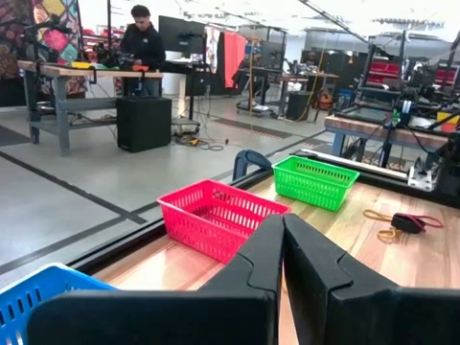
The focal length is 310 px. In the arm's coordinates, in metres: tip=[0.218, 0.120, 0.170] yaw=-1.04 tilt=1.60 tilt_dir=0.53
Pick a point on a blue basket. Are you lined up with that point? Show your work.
Blue basket: at (5, 307)
Spot straight below the gripper: below the picture
Error right in the picture ≈ -0.188 m
Error up in the picture ≈ 0.091 m
Picture right, in the arm's axes = (cos(yaw), sin(yaw)) = (cos(-1.04), sin(-1.04)) = (0.506, -0.862)
Picture up, in the arm's axes = (-sin(yaw), cos(yaw)) = (0.862, 0.506)
Move = error right * picture right + error up * picture up = -0.188 * (0.506, -0.862) + 0.091 * (0.862, 0.506) = (-0.017, 0.208) m
Goal = tip + move = (0.218, 0.120) + (-0.017, 0.208) = (0.201, 0.328) m
Distance to move = sqrt((-0.017)^2 + 0.208^2) = 0.209 m
Lined up (within 0.02 m)? 0.209 >= 0.02, so no
